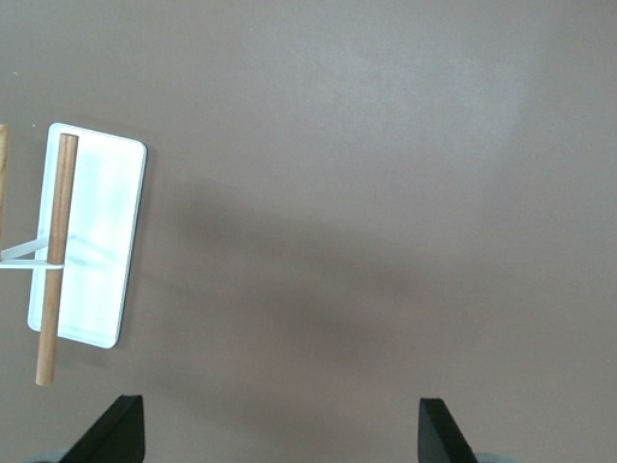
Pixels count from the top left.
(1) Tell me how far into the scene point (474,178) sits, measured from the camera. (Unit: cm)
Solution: about 47.3 cm
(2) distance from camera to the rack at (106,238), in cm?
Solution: about 51.7 cm
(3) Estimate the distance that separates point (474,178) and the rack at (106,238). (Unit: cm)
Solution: about 40.0 cm
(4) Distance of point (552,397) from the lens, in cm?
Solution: about 50.8 cm
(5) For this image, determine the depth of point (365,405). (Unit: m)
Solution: about 0.529 m
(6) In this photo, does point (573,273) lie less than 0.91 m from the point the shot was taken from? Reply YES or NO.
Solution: YES
